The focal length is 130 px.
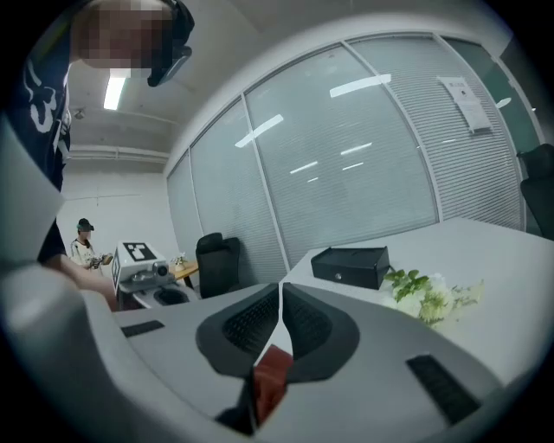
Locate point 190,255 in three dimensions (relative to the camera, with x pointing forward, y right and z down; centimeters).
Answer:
(182.1, -142.1, 57.1)

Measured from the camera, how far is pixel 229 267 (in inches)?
43.35

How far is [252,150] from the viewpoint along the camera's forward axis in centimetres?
104.3

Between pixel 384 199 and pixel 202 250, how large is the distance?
1.52 metres

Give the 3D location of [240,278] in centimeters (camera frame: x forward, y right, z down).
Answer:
(132.5, -43.3, 63.4)

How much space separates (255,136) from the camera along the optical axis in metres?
1.01

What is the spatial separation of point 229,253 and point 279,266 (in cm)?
47.3

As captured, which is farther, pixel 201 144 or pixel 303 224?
pixel 201 144

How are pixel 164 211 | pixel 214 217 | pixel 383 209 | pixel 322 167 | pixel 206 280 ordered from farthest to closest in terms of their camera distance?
pixel 164 211 > pixel 214 217 > pixel 206 280 > pixel 322 167 > pixel 383 209

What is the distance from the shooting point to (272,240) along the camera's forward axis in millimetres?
1060

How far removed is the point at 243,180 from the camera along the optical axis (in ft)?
3.68

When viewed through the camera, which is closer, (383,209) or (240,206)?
(383,209)

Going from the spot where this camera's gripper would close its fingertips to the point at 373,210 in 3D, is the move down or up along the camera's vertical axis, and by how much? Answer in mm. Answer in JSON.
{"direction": "up", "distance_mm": 108}

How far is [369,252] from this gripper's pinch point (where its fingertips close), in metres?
0.42

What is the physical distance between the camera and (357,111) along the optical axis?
626 mm

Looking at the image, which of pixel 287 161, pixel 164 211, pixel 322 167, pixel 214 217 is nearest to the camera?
pixel 322 167

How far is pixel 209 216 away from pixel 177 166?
4.186 ft

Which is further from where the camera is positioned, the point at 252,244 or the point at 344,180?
the point at 252,244

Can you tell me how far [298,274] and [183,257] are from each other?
1.31 m

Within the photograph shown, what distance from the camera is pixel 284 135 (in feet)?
2.93

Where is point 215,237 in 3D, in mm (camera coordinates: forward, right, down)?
(1149, -607, 165)

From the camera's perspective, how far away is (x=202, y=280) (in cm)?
107.1

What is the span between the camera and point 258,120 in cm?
98.2

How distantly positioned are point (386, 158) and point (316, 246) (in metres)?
0.71

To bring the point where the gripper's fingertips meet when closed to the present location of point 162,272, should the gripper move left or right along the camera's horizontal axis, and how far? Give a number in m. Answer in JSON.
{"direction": "left", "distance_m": 0.187}

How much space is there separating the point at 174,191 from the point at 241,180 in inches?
65.68

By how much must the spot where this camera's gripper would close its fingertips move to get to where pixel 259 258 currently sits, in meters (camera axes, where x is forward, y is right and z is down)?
(1.047, -0.181, 0.295)
